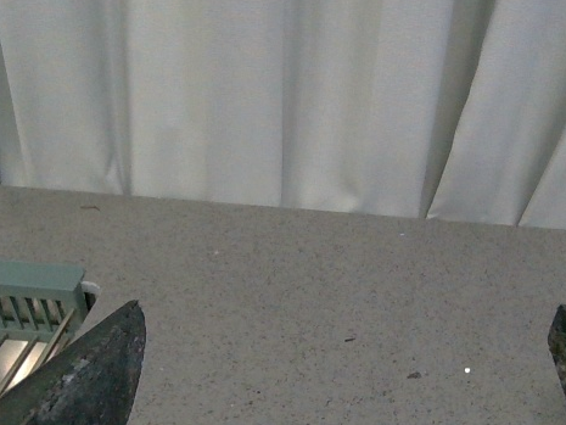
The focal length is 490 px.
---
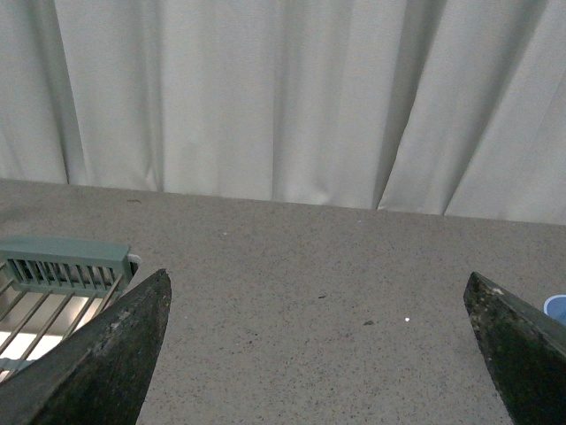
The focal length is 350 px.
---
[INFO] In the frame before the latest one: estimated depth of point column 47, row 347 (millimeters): 483
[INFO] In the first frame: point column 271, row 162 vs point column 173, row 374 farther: point column 271, row 162
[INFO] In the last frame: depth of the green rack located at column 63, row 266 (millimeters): 496
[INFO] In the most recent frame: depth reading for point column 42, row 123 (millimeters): 614
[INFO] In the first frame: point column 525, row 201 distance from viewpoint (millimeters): 638
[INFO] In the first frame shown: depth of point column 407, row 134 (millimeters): 588
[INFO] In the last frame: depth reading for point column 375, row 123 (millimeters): 565
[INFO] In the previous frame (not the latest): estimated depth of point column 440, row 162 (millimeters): 621
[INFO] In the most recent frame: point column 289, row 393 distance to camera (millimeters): 357
